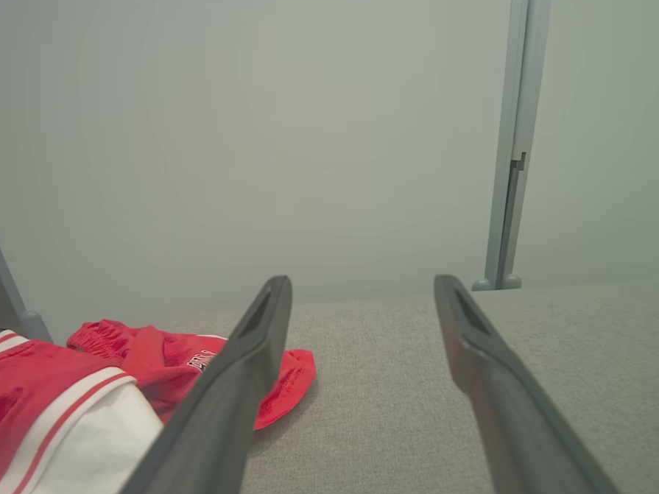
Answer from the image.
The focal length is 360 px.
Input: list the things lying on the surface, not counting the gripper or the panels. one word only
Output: clothing
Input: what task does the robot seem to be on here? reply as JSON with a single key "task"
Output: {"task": "picking up or folding a garment"}
Input: For the surface at x=85, y=5 and the surface at x=280, y=453, whose distance to the camera is larger? Tell me briefly.
Output: Farther: the surface at x=85, y=5
Input: which of the surface at x=221, y=478 and the surface at x=325, y=12 does the camera see from farther away
Tell me briefly.
Output: the surface at x=325, y=12
Input: Compare the surface at x=629, y=160 with the garment at x=9, y=414: which one is closer to the camera? Answer in a sentence.
Output: I'd say the garment at x=9, y=414.
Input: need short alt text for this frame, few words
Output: Gripper over grey surface, crumpled red-and-white garment at left
Input: How much distance separates the camera from the surface at x=116, y=432? Tell me briefly.
Output: Roughly 20.4 centimeters from the viewpoint.
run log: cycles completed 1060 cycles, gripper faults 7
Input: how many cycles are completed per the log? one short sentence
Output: The log shows 1060 cycles completed.
